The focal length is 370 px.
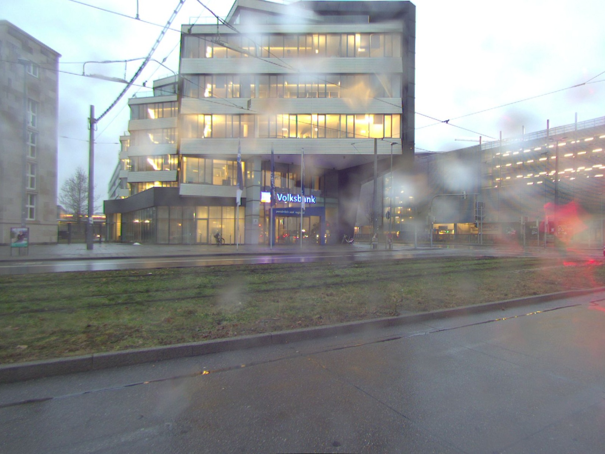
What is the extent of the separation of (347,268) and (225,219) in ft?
88.9

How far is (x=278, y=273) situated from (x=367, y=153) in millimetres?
25859

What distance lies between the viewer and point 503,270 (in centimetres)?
1237

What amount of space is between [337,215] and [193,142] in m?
17.4

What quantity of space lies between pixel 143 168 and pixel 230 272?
160 feet

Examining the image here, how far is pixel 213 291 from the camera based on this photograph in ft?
26.9

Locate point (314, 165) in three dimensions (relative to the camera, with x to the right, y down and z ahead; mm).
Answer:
(1307, -6657, 41708)

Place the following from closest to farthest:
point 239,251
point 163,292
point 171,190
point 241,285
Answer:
point 163,292
point 241,285
point 239,251
point 171,190

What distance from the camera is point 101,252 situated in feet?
59.0

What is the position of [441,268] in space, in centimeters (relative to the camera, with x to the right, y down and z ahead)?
(515, 146, 1354)

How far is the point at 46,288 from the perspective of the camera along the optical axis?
27.8 ft

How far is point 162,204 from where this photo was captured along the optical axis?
127 feet

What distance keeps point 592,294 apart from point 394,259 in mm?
9122

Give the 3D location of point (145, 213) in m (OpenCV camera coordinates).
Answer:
(-17.34, -1.38, 41.90)

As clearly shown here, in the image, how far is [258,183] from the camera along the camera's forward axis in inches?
1424

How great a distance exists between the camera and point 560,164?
7495 centimetres

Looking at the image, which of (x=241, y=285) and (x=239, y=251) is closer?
(x=241, y=285)

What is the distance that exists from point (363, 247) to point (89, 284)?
66.5 feet

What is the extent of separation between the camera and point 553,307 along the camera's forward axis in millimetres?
7252

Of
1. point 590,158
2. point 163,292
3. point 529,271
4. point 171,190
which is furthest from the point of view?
point 590,158

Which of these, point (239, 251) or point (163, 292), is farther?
point (239, 251)

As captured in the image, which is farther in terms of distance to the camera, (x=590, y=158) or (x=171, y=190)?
(x=590, y=158)

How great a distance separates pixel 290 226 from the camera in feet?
148
